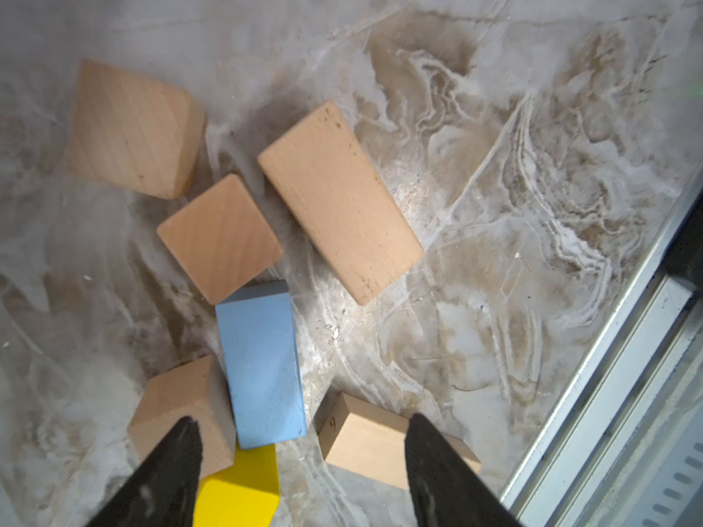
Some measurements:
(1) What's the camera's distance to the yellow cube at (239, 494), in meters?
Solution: 0.121m.
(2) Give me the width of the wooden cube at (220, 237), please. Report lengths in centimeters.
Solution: 3.0cm.
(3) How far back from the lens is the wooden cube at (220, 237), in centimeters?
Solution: 10.3cm.
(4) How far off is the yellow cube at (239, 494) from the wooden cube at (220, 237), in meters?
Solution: 0.090m.
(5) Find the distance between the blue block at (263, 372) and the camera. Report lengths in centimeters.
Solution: 13.0cm.
